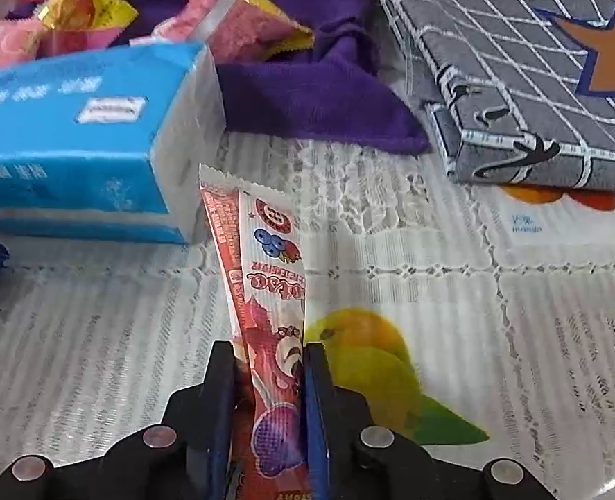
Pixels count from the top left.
### Depth of the long red-and-white candy stick pack @ (259, 330) from the viewer? [inches] Roughly is fine. Number only.
4

### Give an estimate of the distance between the long red-and-white candy stick pack @ (259, 330) and the blue tissue pack @ (64, 141). [inches] Roughly is fine. Number only.
4

### How far from the camera would you say the blue tissue pack @ (64, 141) is? [inches] Roughly is fine. Number only.
5

### The surface at (444, 498) and the purple towel @ (295, 100): which one is nearer to the camera?
surface at (444, 498)

### Say the depth of the surface at (561, 34). [inches] Roughly is fine. Number only.
11

### i need the depth for the surface at (8, 16)
[inches] Roughly is fine. Number only.
11

### What's the distance to the surface at (551, 6) from the camera position? [inches] Roughly is fine. Number only.
12

### I'd like the distance from the camera to the surface at (591, 494). [inches] Roughly is fine. Number only.
4

